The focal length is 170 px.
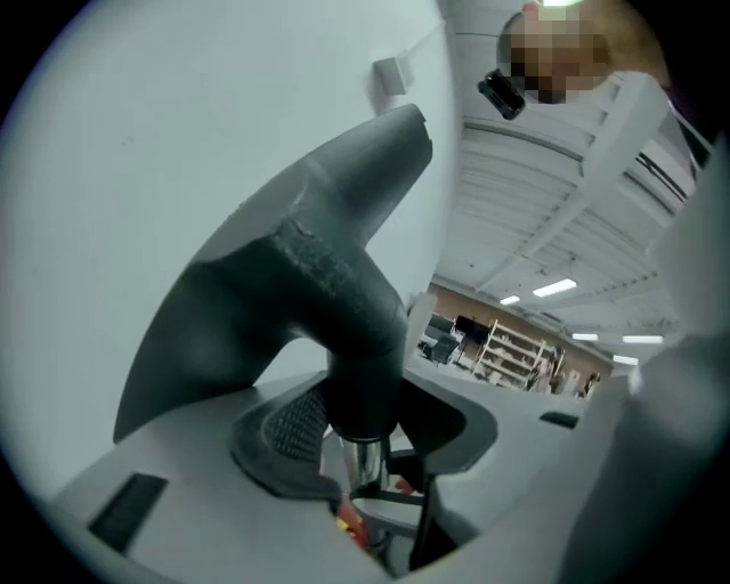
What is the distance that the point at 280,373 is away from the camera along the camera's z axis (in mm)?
283

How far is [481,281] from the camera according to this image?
4.245 m

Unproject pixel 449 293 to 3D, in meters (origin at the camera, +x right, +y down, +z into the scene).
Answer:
(2.703, 0.141, 5.086)

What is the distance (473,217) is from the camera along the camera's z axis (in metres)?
2.200

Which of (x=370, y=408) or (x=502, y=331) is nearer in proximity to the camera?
(x=370, y=408)

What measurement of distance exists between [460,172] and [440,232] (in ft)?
2.722

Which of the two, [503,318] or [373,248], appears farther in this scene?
[503,318]

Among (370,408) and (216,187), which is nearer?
(370,408)

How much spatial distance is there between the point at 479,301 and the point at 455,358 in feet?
6.110

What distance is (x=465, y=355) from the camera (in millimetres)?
4460

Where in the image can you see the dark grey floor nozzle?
[309,262]

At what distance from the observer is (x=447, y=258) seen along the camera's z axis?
4041mm

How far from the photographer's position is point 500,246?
8.113ft

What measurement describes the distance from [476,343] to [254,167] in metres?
5.722

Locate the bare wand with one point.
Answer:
[364,465]

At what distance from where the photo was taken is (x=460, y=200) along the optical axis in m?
2.027

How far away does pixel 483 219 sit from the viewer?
2134 millimetres

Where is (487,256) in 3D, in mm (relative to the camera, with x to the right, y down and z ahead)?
(2446, -658, 2956)

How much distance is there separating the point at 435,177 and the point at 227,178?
0.880 metres
